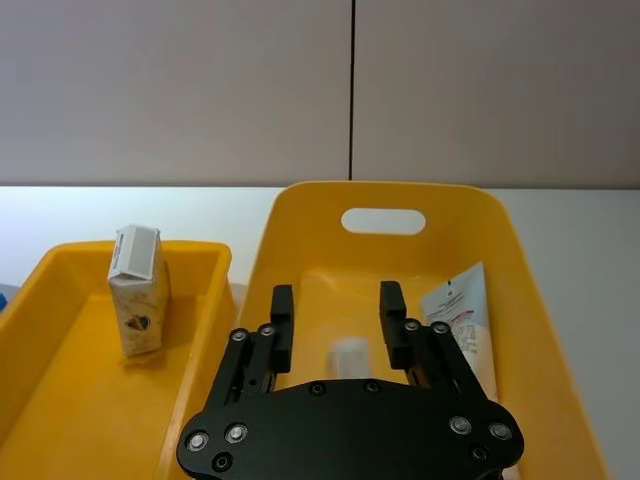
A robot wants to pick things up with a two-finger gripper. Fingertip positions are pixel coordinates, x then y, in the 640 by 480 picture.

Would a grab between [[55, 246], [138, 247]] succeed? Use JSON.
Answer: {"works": false, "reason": "finger_hits_object"}

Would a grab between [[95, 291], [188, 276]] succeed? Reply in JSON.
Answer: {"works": true}

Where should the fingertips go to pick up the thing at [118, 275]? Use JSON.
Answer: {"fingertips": [[102, 308], [175, 244]]}

